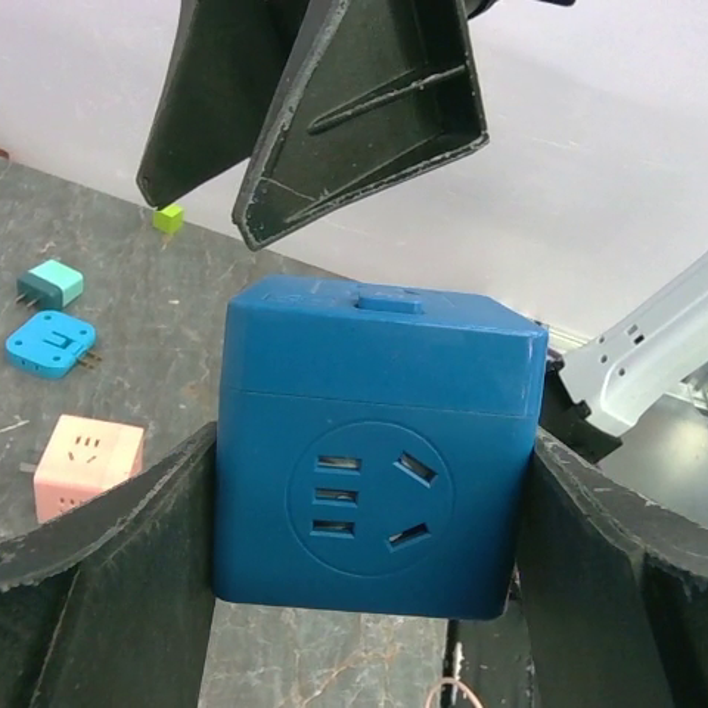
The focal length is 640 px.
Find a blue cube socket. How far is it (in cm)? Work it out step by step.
Location: (382, 376)
Edges: (218, 434), (527, 464)
Span in pixels = sqrt((527 - 218)**2 + (464 - 434)**2) = 310 px
Physical span ~ 5.6 cm
Depth = focal length * physical span / span in pixels = 640 * 5.6 / 310 = 11.6 cm
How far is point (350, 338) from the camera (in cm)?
11.2
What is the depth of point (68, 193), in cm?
74.9
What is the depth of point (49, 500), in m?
0.43
